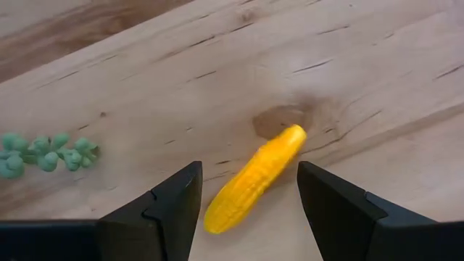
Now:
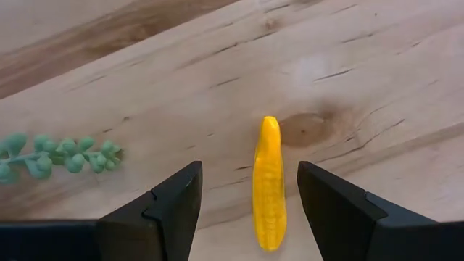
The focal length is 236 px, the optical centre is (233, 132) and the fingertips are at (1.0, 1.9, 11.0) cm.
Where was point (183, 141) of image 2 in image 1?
[162, 136]
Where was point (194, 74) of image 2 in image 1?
[171, 67]
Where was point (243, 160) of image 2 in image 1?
[223, 154]
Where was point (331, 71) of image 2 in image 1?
[309, 63]
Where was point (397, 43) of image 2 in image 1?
[373, 34]
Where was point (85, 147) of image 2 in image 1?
[58, 145]
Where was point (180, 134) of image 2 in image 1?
[158, 129]
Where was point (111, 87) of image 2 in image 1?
[85, 82]
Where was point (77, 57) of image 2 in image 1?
[48, 52]
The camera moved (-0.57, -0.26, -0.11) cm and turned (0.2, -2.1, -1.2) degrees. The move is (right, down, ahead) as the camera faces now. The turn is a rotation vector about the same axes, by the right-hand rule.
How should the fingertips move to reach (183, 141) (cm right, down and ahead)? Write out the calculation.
Same point in image 1: (162, 136)
Lens distortion: small
Without the rotation = (162, 136) rotated by (-0.2, 2.1, 1.2) degrees = (171, 135)
Disparity in x = 171 - 183 = -12 px
Pixels from centre = 171 - 233 = -62 px
Depth = (focal length * move right - pixels from centre * move ahead) / disparity = (236 * (-0.57) - (-62) * (-0.11)) / (-12) = (-134.52 - 6.82) / (-12) = -141.34 / (-12) = 11.8 cm
Right of the camera = (x - centre x) * depth / focal length = (183 - 233) * 11.8 / 236 = -2.5 cm
Down from the camera = (y - centre y) * depth / focal length = (141 - 132) * 11.8 / 236 = 0.5 cm
Offset = (right, down, depth) - fingertips = (-2.5, 0.5, 11.8) - (1.0, 1.9, 11.0) = (-3.5, -1.4, 0.8) cm
Between the fingers? maybe
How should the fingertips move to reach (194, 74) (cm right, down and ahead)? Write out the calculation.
Same point in image 1: (171, 67)
Lens distortion: small
Without the rotation = (171, 67) rotated by (-0.2, 2.1, 1.2) degrees = (182, 67)
Disparity in x = 182 - 194 = -12 px
Pixels from centre = 182 - 233 = -51 px
Depth = (focal length * move right - pixels from centre * move ahead) / disparity = (236 * (-0.57) - (-51) * (-0.11)) / (-12) = (-134.52 - 5.61) / (-12) = -140.13 / (-12) = 11.7 cm
Right of the camera = (x - centre x) * depth / focal length = (194 - 233) * 11.7 / 236 = -1.9 cm
Down from the camera = (y - centre y) * depth / focal length = (74 - 132) * 11.7 / 236 = -2.9 cm
Offset = (right, down, depth) - fingertips = (-1.9, -2.9, 11.7) - (1.0, 1.9, 11.0) = (-2.9, -4.8, 0.7) cm
Between the fingers? no
